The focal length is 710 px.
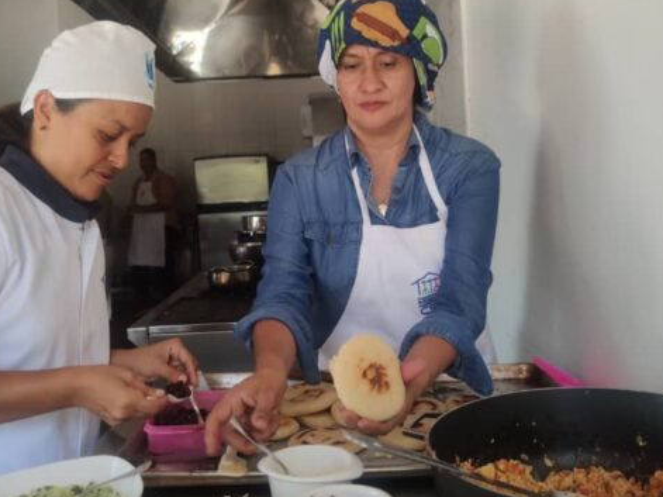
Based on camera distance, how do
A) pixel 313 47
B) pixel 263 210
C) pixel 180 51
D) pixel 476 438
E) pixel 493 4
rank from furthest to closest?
pixel 263 210 → pixel 313 47 → pixel 180 51 → pixel 493 4 → pixel 476 438

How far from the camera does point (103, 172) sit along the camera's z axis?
4.44 ft

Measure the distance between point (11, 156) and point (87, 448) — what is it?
59cm

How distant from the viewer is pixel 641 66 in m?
1.26

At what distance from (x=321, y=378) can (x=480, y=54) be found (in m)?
1.41

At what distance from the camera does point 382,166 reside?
1756 mm

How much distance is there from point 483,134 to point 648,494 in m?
1.74

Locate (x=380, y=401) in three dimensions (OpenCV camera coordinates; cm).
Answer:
(8, 24, 110)

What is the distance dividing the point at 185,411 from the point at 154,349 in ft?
0.69

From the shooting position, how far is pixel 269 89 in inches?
317

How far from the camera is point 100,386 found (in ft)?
3.68

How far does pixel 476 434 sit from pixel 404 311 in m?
0.67

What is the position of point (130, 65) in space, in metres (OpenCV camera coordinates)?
(-0.38, -0.34, 1.32)

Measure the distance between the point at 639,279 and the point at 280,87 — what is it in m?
7.11

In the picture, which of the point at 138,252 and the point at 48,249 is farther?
the point at 138,252

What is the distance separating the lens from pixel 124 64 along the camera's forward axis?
1310 mm

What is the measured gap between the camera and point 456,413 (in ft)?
3.39

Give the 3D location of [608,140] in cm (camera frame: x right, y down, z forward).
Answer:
(54, -21, 141)

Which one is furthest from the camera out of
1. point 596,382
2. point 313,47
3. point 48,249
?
point 313,47

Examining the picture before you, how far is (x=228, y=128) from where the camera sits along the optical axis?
8095 mm

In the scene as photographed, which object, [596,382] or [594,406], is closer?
[594,406]

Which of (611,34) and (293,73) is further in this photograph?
(293,73)

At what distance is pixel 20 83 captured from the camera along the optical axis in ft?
21.4
